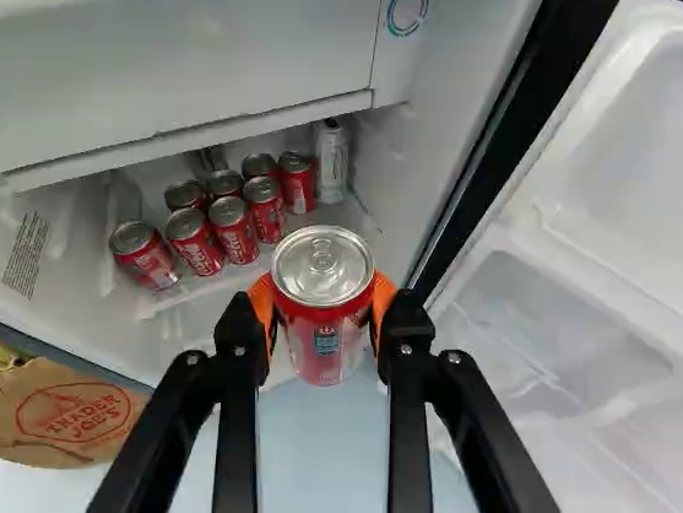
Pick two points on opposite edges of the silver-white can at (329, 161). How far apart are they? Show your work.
Physical span: about 5.0 cm
Opposite edges: (318, 161), (348, 161)
Apparent span = 348 - 318 = 30 px
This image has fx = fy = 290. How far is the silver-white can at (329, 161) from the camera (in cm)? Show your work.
Depth = focal length * physical span / apparent span = 290 * 5.0 / 30 = 48.3 cm
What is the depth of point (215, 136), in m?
0.276
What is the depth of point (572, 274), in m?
0.198
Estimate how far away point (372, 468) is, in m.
0.619
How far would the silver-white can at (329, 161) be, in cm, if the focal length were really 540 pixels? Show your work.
Depth = focal length * physical span / apparent span = 540 * 5.0 / 30 = 90.0 cm
